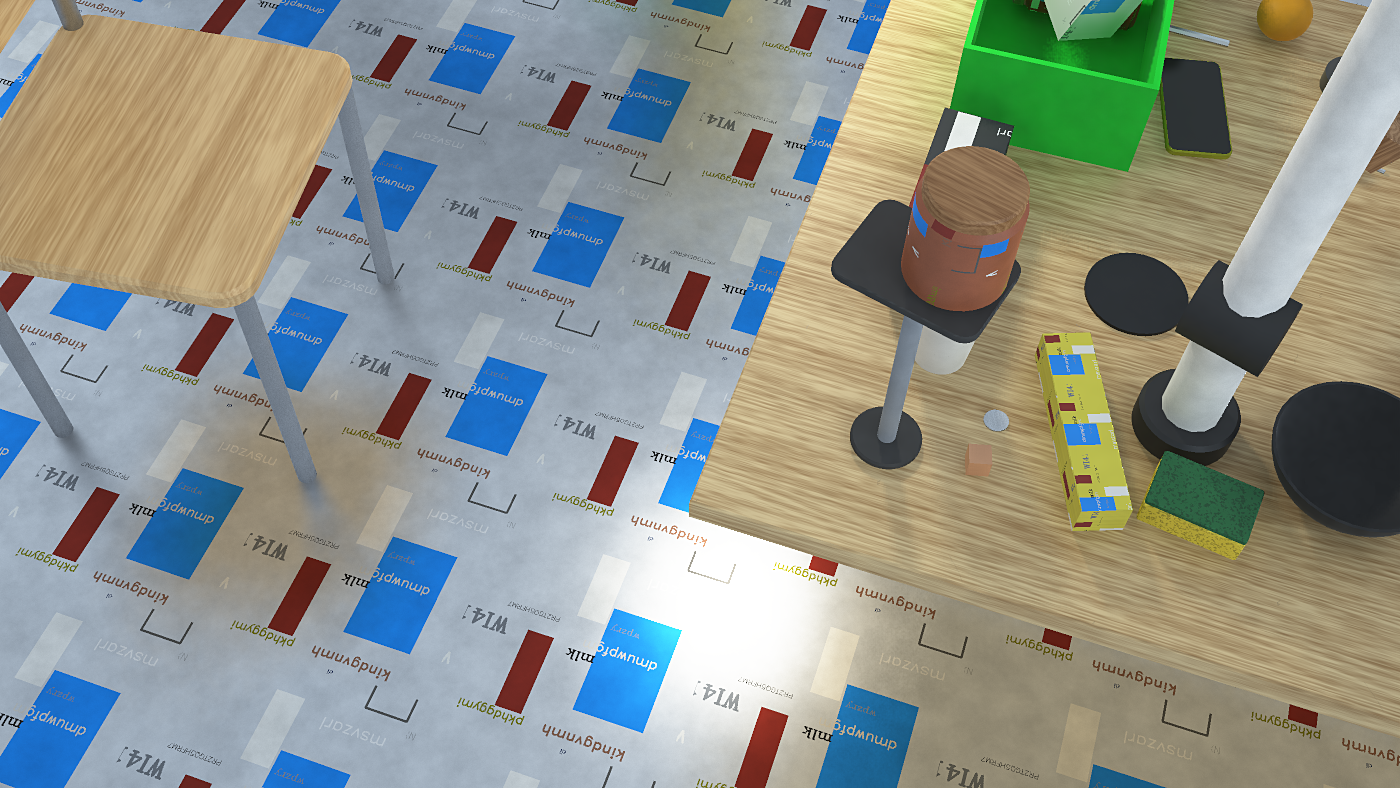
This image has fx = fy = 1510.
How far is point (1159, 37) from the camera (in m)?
1.578
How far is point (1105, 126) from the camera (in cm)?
157.2
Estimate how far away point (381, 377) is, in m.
2.323
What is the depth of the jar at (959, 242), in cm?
115.3
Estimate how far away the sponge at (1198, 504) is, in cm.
128.1
